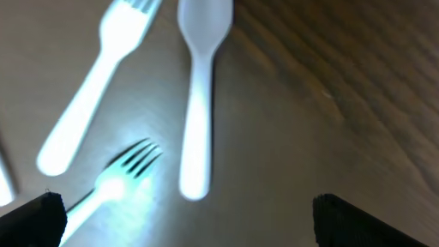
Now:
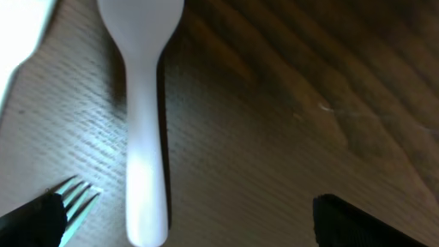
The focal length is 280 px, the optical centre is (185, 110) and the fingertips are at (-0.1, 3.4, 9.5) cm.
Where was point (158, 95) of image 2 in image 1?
[212, 80]
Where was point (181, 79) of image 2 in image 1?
[227, 71]
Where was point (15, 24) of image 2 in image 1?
[127, 29]
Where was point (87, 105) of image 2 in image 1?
[162, 87]
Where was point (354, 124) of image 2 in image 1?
[350, 108]
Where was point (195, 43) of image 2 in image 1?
[237, 47]
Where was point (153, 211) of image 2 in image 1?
[200, 169]
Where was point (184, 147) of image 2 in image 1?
[226, 121]
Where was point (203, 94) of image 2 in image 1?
[242, 83]
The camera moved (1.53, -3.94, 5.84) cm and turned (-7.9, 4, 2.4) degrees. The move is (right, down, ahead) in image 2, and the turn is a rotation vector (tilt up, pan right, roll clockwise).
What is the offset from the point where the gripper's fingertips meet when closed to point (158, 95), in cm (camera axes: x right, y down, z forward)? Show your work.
In image 1: (212, 80)
Lens distortion: small
Without the rotation = (212, 80) rotated by (7.9, -4, -2.4) degrees = (191, 40)
Shift in y = 40 − 95 = -55 px
Pixels from centre = 40 − 110 = -70 px
Depth = (focal length × move down − pixels from centre × move ahead) / shift = (280 × (-3.94) − (-70) × 5.84) / (-55) = (-1103.2 − (-408.8)) / (-55) = -694.4 / (-55) = 12.6 cm
Right of the camera = (x − centre x) × depth / focal length = (158 − 185) × 12.6 / 280 = -1.2 cm
Down from the camera = (y − centre y) × depth / focal length = (95 − 110) × 12.6 / 280 = -0.7 cm
Offset = (right, down, depth) − fingertips = (-1.2, -0.7, 12.6) − (-0.1, 3.4, 9.5) = (-1.1, -4.1, 3.1) cm
Would the fingertips close on that exact spot? no
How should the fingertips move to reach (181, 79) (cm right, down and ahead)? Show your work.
In image 1: (227, 71)
Lens distortion: small
Without the rotation = (227, 71) rotated by (7.9, -4, -2.4) degrees = (206, 30)
Shift in y = 30 − 79 = -49 px
Pixels from centre = 30 − 110 = -80 px
Depth = (focal length × move down − pixels from centre × move ahead) / shift = (280 × (-3.94) − (-80) × 5.84) / (-49) = (-1103.2 − (-467.2)) / (-49) = -636 / (-49) = 13.0 cm
Right of the camera = (x − centre x) × depth / focal length = (181 − 185) × 13.0 / 280 = -0.2 cm
Down from the camera = (y − centre y) × depth / focal length = (79 − 110) × 13.0 / 280 = -1.4 cm
Offset = (right, down, depth) − fingertips = (-0.2, -1.4, 13.0) − (-0.1, 3.4, 9.5) = (-0.1, -4.8, 3.5) cm
Would the fingertips close on that exact spot? no
